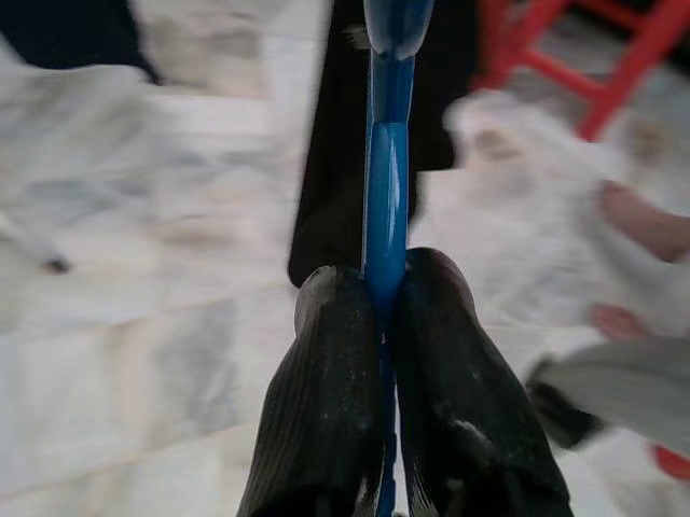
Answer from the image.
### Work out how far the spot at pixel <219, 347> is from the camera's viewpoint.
About 33.7 in.

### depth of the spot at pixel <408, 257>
About 3.7 in.

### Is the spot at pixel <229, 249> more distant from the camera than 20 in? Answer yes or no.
Yes.

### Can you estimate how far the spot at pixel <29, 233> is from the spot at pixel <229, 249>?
About 14.6 in.

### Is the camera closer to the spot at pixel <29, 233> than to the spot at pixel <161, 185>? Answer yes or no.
Yes.

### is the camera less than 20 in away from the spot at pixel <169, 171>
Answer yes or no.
No.

